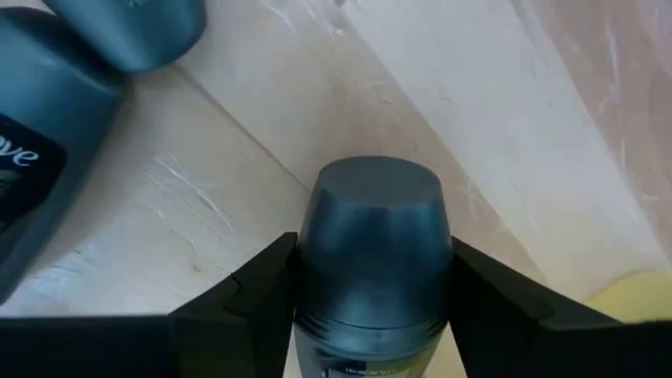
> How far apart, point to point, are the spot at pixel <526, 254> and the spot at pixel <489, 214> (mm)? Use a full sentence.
Measured point to point, the spot at pixel <526, 254> and the spot at pixel <489, 214> are 25 mm apart.
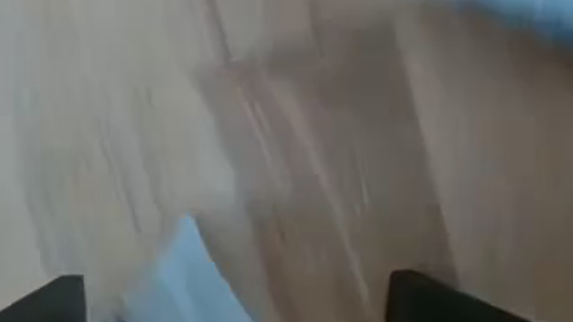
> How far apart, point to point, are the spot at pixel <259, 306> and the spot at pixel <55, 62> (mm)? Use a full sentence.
Measured point to point, the spot at pixel <259, 306> and the spot at pixel <55, 62> are 71 mm apart.
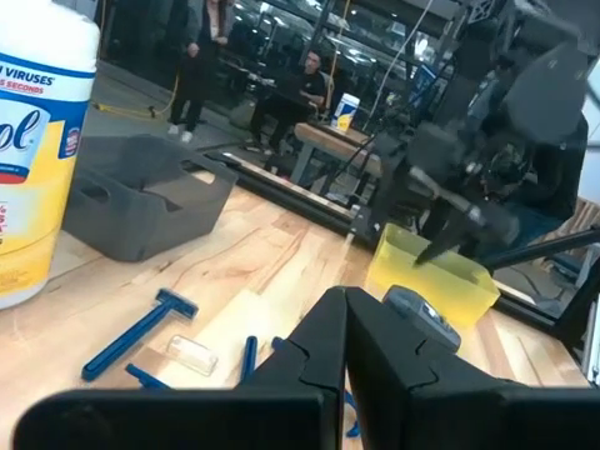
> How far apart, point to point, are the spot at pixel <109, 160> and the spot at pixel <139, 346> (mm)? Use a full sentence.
Measured point to point, the spot at pixel <109, 160> and the spot at pixel <139, 346> are 271 mm apart.
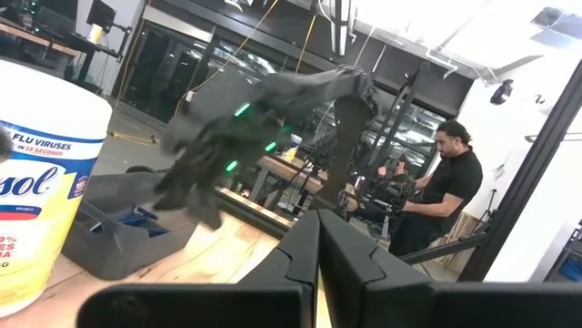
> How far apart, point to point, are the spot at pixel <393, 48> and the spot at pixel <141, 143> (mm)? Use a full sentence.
Measured point to point, the spot at pixel <393, 48> and the spot at pixel <141, 143> are 3505 mm apart.
